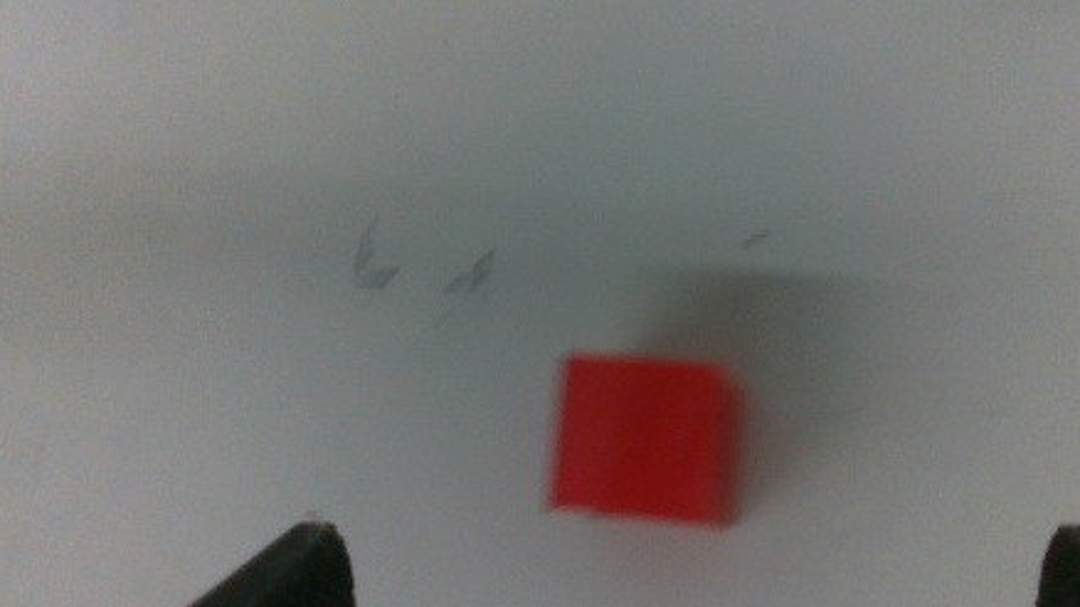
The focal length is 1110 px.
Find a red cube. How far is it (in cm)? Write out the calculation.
Pixel: (642, 440)
Opposite edges: (640, 519), (655, 359)
Span in pixels = sqrt((655 - 640)^2 + (519 - 359)^2) = 161 px
Physical span: about 4.8 cm
Depth = focal length * physical span / span in pixels = 1110 * 4.8 / 161 = 33.1 cm
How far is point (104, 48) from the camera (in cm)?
49.1
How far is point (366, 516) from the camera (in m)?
0.41
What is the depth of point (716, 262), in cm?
39.9
